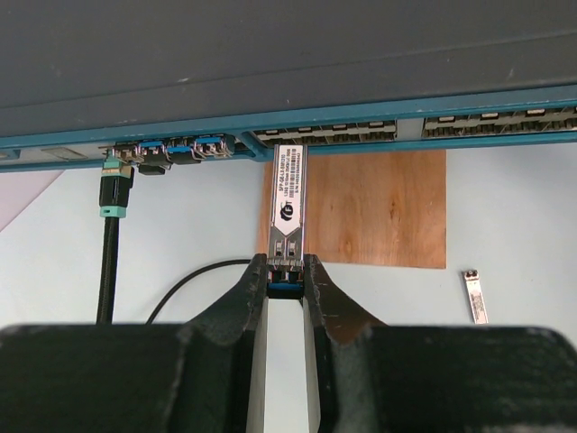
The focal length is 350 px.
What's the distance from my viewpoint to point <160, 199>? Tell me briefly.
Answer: Approximately 494 mm.
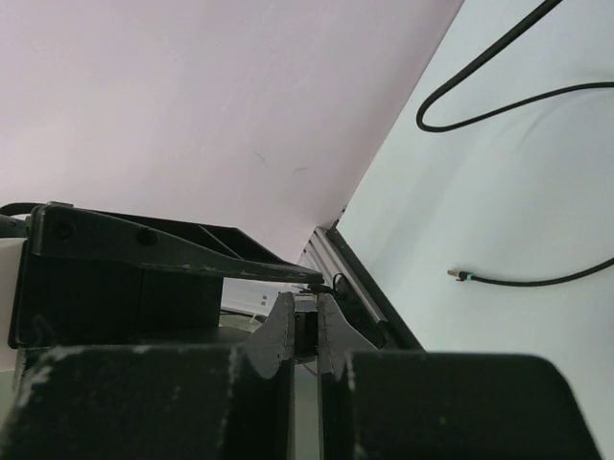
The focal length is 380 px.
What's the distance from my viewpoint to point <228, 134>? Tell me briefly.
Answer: Approximately 829 mm.
